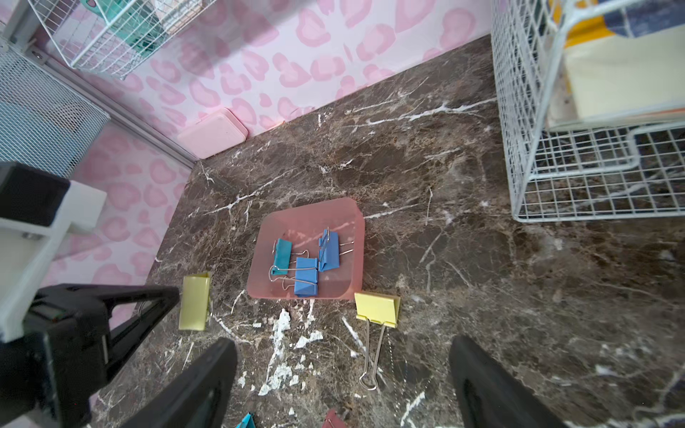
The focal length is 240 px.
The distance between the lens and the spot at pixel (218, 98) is 58.7 cm.
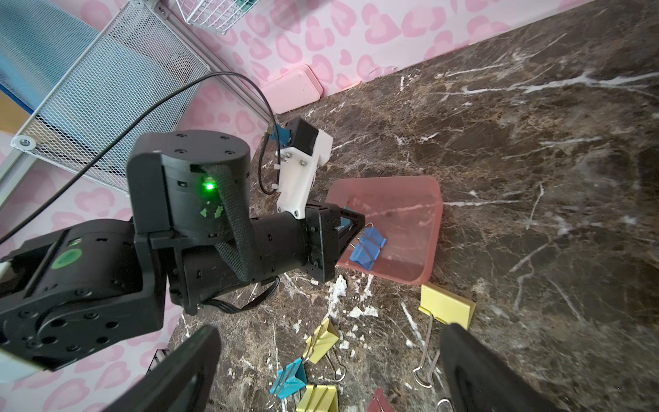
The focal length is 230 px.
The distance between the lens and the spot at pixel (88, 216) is 51.8 cm.
